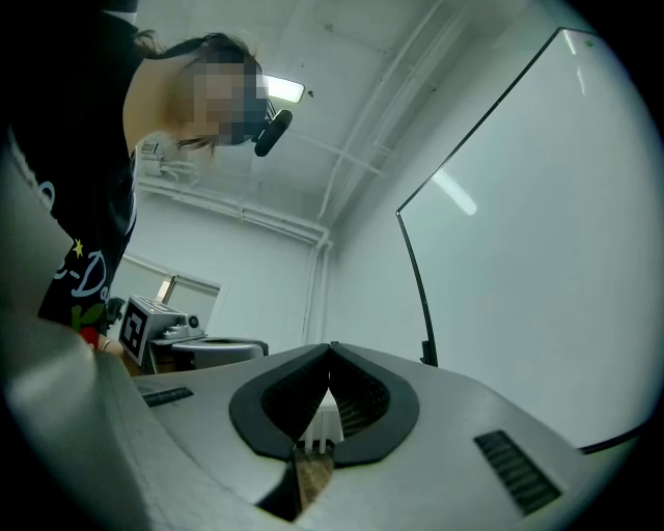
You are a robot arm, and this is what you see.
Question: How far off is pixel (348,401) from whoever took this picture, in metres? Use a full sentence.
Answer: Along the camera's viewing axis, pixel (348,401) is 0.067 m out.

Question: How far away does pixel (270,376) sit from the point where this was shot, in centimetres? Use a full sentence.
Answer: The estimated depth of pixel (270,376) from the camera is 6.3 cm.

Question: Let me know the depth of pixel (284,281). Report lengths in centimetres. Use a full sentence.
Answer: Looking through the camera, pixel (284,281) is about 188.8 cm away.

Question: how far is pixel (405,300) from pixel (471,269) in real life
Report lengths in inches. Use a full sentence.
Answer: Between pixel (471,269) and pixel (405,300), the distance is 30.6 in.

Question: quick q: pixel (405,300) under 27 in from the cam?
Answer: no

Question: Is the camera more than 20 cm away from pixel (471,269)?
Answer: yes

